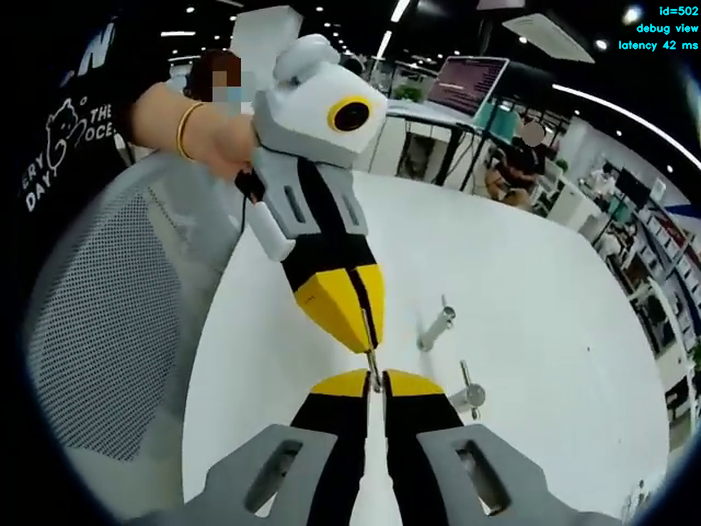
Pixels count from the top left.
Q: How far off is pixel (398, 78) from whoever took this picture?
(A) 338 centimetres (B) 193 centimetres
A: A
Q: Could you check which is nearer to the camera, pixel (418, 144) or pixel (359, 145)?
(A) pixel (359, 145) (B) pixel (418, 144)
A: A
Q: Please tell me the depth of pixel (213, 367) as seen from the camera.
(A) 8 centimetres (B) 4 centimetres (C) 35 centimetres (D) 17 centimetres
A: D
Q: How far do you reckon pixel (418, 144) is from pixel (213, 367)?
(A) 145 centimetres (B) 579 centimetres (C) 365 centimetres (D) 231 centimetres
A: D
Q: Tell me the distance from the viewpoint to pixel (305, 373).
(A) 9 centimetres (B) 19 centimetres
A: B
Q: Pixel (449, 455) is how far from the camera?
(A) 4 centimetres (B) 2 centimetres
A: A
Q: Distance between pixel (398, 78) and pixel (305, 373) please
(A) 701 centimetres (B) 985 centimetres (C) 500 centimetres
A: C
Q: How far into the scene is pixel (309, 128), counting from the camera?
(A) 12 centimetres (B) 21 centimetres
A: A
